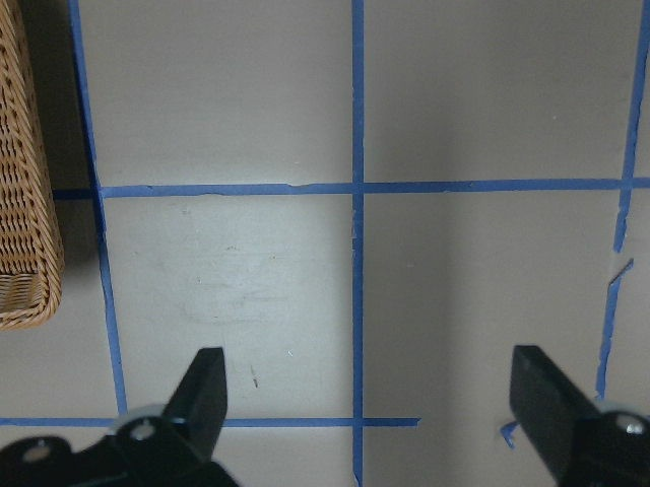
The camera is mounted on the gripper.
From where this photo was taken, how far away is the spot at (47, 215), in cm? The depth is 36.8 cm.
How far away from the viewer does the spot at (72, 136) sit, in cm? Approximately 41.7 cm.
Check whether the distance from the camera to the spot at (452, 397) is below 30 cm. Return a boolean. False
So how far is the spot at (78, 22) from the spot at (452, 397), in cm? 47.8 cm or so.
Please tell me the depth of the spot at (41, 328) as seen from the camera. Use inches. Around 18.1 in.
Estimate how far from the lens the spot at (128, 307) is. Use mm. Maybe 453 mm.
